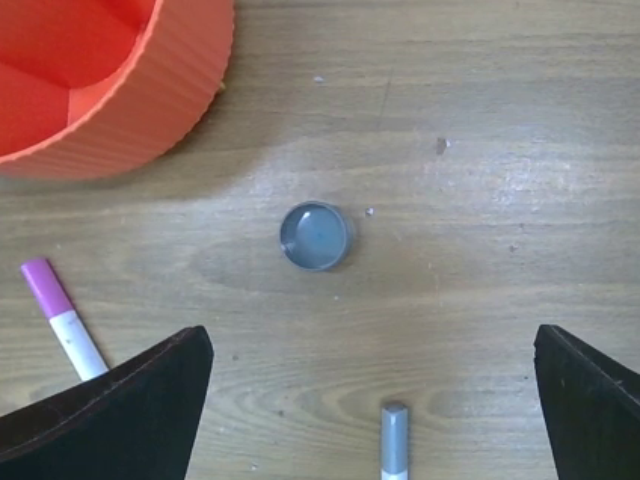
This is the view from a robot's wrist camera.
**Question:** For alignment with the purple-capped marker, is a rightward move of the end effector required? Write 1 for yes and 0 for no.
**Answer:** 0

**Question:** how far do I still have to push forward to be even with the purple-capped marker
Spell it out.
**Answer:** Ten centimetres.

